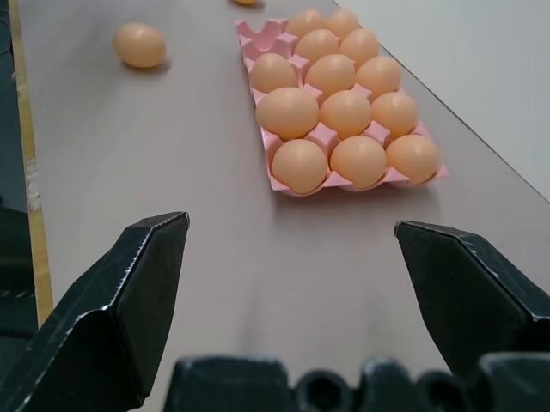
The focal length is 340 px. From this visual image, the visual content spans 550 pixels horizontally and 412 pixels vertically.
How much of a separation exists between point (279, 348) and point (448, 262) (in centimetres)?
13.7

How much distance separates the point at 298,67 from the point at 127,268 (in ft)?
0.94

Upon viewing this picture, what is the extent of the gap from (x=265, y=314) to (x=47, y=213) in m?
0.17

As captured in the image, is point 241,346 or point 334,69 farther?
point 334,69

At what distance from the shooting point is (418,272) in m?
0.09

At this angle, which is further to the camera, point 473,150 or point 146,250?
point 473,150

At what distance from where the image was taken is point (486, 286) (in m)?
0.07

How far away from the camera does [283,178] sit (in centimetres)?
23.2

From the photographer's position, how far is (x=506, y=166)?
0.30 m

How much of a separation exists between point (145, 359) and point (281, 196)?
200 mm

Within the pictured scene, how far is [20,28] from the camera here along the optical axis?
14.26 inches

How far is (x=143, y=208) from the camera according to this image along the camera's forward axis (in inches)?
9.49

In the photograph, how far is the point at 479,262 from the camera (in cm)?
6.7

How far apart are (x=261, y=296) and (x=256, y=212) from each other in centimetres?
6.5

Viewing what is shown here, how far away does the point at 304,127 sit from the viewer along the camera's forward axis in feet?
0.84

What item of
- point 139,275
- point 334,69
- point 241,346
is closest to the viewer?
point 139,275

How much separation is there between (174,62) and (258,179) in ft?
0.57

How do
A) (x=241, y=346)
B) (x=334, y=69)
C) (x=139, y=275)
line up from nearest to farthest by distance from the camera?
(x=139, y=275) → (x=241, y=346) → (x=334, y=69)

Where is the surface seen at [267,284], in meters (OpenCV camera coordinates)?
(-0.001, 0.050, 0.212)

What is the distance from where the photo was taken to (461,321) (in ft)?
0.24

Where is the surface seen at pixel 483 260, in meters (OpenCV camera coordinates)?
(0.043, 0.011, 0.067)

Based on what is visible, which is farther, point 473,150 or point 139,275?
point 473,150

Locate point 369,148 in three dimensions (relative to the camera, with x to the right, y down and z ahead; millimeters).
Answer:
(71, -40, 240)
